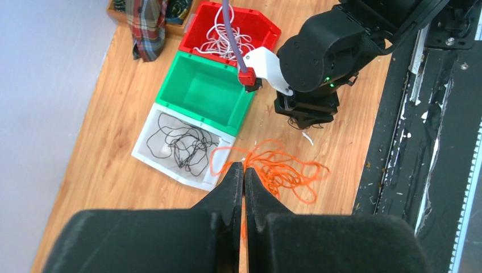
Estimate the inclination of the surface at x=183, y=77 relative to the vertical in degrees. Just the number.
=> 0
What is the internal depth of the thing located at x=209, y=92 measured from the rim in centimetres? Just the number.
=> 7.8
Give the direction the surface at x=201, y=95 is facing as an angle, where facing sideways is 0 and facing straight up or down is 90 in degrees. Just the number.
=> 89
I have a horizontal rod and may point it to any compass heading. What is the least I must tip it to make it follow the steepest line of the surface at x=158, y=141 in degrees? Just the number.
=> 60
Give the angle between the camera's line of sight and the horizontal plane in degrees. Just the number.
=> 69
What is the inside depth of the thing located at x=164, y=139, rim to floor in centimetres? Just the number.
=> 7.6
